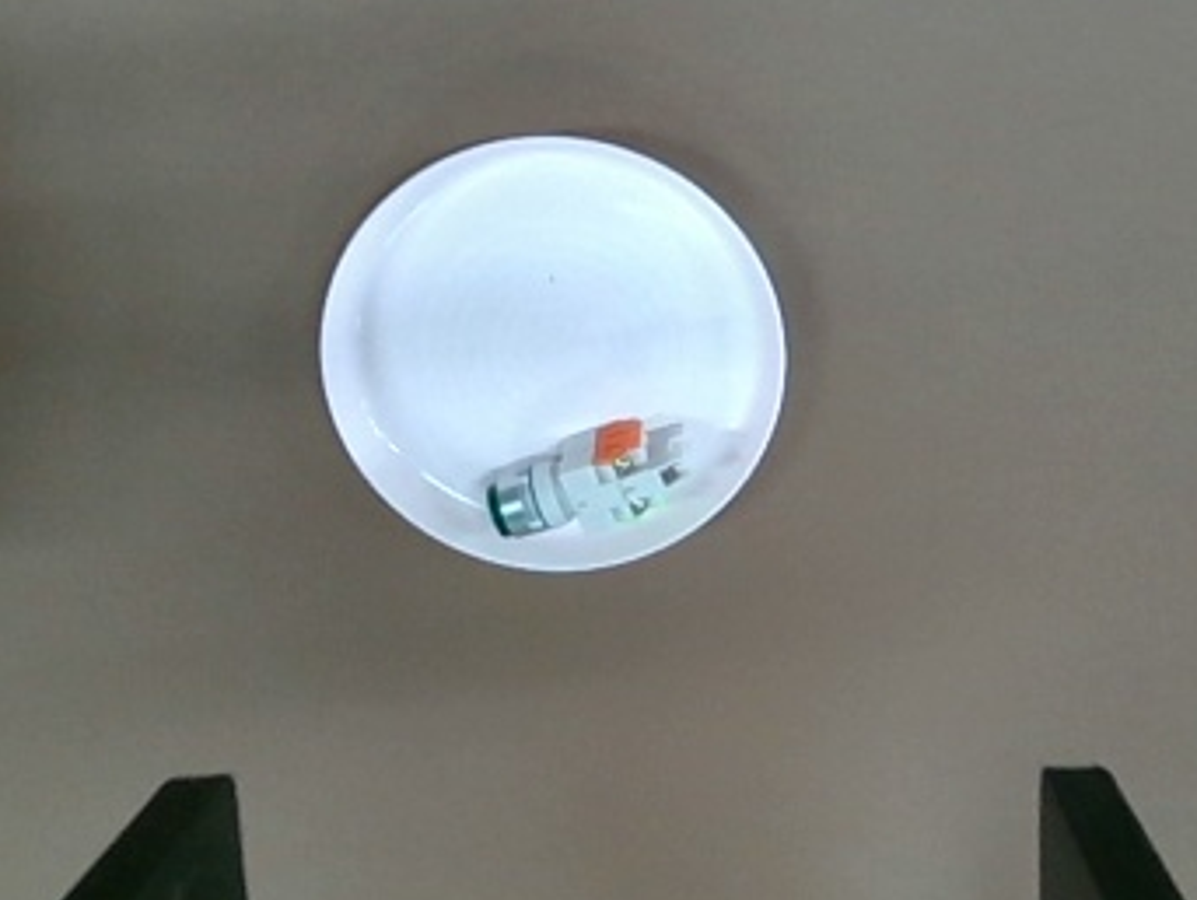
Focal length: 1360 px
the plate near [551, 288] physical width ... 0.187 m.
